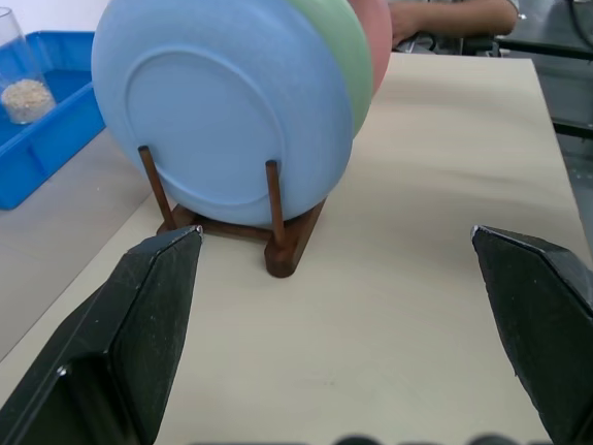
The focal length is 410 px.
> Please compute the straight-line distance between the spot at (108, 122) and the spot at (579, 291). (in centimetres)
Around 30.4 centimetres, point to point.
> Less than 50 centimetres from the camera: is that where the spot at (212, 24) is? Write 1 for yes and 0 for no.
1
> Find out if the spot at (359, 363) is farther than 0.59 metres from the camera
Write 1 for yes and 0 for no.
0
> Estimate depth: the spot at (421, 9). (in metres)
The camera is 0.855 metres from the spot at (421, 9).
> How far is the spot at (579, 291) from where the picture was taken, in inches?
Approximately 2.6 inches.
